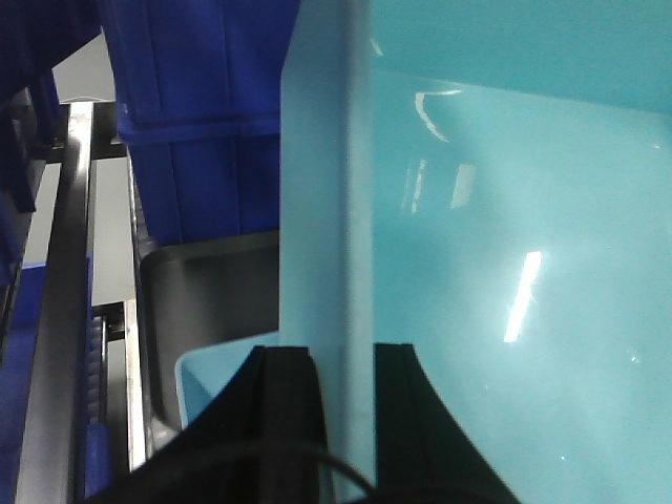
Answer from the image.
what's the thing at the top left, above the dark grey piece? a blue plastic bin
If I'm looking through this camera, how far away is point 411,33? 9.0 in.
Find the distance between point 516,273 and the camera. 8.8 in.
Tell me: point 419,474 or point 476,152, which is nearer the camera? Point 419,474.
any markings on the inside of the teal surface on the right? bright white glare streaks
Checking: how far is the spot at 209,305 from my camera right now? 22.1 in.
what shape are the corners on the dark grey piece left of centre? Its visible corners are rounded.
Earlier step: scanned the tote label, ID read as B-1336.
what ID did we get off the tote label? B-1336
